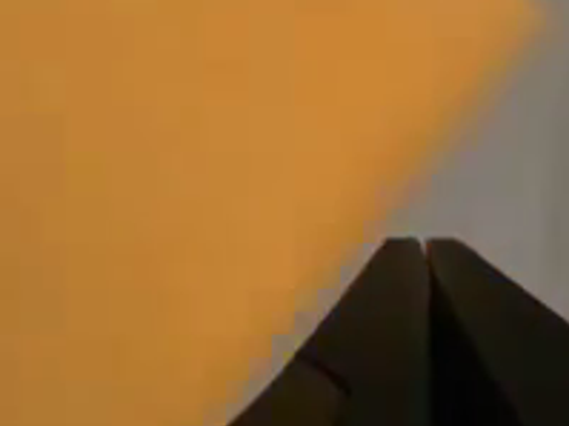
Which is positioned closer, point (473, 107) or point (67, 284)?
point (67, 284)

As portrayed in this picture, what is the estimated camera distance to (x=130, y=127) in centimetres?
15.9

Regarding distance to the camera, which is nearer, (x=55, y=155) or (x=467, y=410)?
(x=467, y=410)

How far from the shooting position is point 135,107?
160 mm

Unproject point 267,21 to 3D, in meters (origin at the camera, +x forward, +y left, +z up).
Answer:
(0.178, 0.003, 0.037)

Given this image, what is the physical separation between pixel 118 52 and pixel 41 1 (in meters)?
0.01

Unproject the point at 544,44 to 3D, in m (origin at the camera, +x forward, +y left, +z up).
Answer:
(0.230, -0.067, 0.043)

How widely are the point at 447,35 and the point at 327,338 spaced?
0.14m

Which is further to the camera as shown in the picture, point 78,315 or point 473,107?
point 473,107

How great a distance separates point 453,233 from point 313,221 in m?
0.04

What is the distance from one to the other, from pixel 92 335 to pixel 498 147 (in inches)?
4.25

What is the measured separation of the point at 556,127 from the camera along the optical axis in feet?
0.75

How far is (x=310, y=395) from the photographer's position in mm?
67

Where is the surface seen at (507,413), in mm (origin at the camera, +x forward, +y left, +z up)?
(68, -16, -15)

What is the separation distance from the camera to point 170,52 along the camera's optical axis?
0.17 m

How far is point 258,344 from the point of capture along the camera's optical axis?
171mm

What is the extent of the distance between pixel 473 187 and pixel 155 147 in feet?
0.26

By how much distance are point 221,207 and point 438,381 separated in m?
0.09

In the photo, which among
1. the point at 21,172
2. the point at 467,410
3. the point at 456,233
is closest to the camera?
the point at 467,410

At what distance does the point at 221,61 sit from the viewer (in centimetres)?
17.1

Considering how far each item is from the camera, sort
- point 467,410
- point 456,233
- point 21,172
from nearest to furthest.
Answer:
point 467,410
point 21,172
point 456,233

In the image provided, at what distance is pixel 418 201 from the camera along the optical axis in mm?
198

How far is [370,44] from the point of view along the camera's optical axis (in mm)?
193
